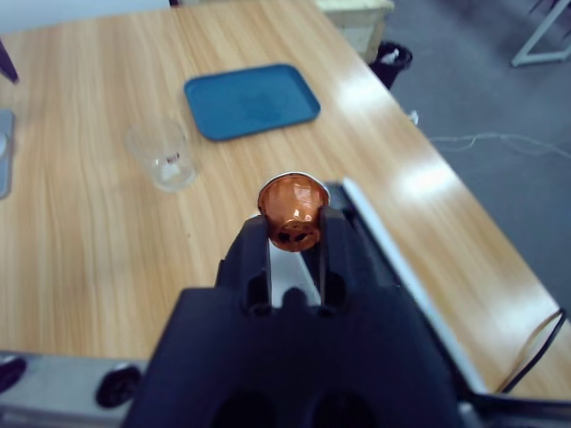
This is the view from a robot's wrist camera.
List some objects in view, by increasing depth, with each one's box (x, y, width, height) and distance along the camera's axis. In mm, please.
1. clear glass cup: [125, 119, 71, 73], 438 mm
2. gray tray: [0, 110, 14, 89], 440 mm
3. blue tray: [184, 64, 136, 77], 502 mm
4. black trash bin: [369, 41, 44, 48], 1523 mm

